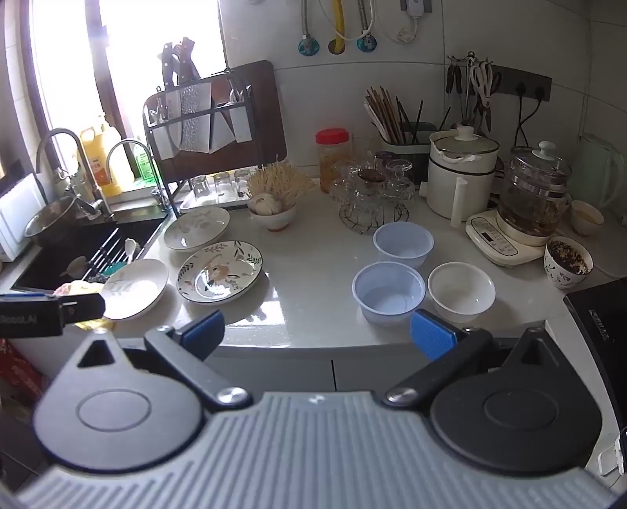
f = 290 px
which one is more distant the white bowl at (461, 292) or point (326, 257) point (326, 257)
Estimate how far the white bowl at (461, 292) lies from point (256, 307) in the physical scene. 37.4 cm
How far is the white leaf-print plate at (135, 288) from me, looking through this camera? 55.9 cm
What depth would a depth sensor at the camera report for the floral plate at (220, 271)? 58.1 cm
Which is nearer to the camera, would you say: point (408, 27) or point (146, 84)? point (408, 27)
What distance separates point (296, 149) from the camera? 84.2 cm
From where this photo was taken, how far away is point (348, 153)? 76.5 cm
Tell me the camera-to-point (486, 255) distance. 52.6 cm
